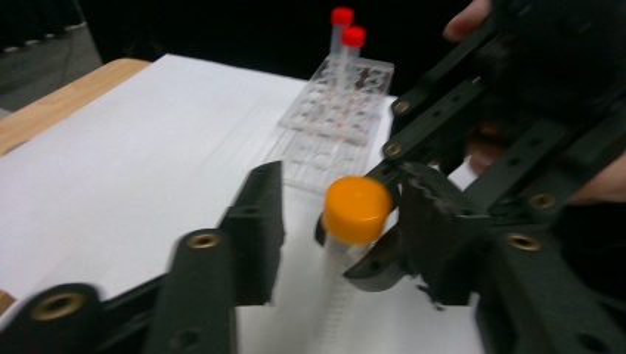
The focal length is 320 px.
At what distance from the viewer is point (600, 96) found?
106mm

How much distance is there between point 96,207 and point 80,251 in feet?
0.156

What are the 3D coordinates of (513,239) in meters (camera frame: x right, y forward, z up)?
(0.042, 0.067, -0.013)

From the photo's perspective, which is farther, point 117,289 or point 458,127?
point 117,289

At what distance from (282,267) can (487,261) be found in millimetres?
204

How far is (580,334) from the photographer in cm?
4.6

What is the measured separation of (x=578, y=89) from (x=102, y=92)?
1.776 ft

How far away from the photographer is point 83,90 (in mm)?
466

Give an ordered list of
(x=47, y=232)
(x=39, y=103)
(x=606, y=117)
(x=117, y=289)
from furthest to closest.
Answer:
(x=39, y=103) > (x=47, y=232) > (x=117, y=289) > (x=606, y=117)

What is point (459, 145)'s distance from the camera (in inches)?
5.95

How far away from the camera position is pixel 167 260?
0.254 meters

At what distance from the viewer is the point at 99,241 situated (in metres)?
0.263

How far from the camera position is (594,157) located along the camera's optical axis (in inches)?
3.95

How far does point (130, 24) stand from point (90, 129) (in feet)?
3.750

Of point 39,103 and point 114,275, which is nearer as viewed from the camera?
point 114,275

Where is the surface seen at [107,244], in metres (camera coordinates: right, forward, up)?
(-0.169, 0.261, -0.055)

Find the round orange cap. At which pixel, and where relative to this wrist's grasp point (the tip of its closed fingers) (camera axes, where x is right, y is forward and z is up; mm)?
(356, 208), offset (4, -16, -2)

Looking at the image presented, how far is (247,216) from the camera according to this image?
76mm
